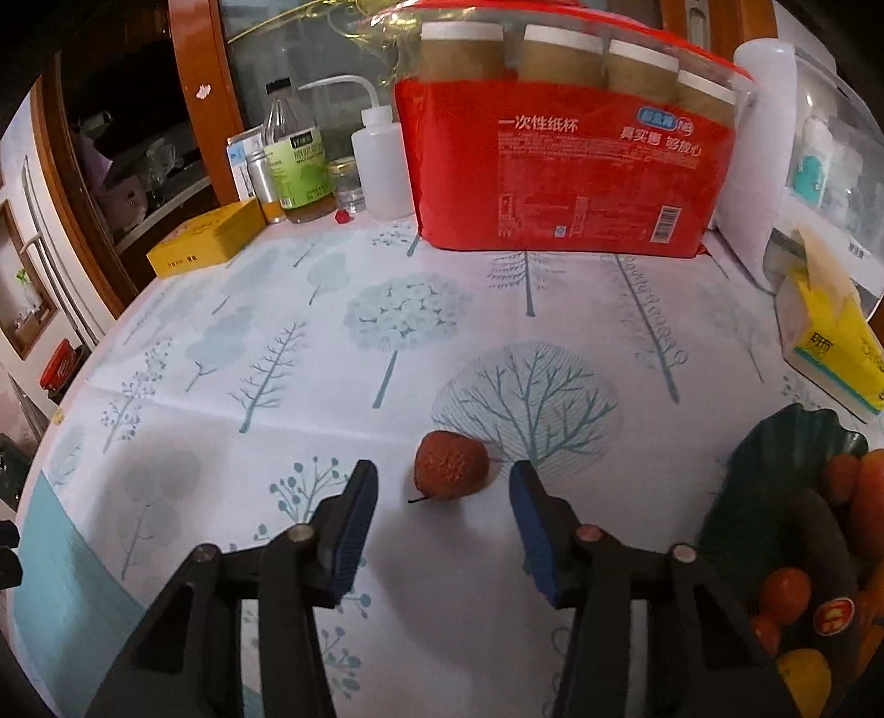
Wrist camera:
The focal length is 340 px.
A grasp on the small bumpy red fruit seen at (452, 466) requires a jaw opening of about 3.1 cm.
